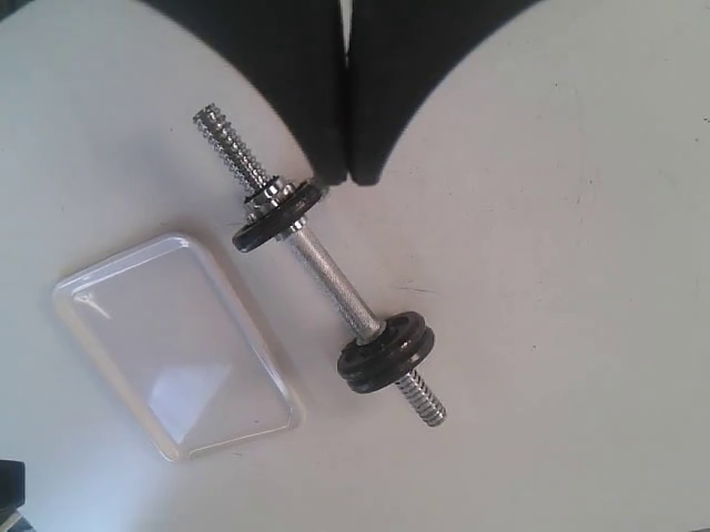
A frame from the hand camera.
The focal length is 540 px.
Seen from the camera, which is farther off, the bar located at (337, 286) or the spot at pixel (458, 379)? the spot at pixel (458, 379)
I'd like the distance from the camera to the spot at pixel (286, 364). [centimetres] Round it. ~59 centimetres
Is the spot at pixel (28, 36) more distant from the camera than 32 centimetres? yep
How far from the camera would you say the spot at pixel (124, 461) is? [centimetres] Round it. ~71 centimetres
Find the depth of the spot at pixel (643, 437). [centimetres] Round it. ~57 centimetres
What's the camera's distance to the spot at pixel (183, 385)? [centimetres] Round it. ~63 centimetres
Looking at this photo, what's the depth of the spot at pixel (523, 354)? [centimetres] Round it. ~54 centimetres
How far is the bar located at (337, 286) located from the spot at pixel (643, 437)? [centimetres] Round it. ~36 centimetres
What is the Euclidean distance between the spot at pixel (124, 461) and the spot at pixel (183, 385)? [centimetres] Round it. ~18 centimetres
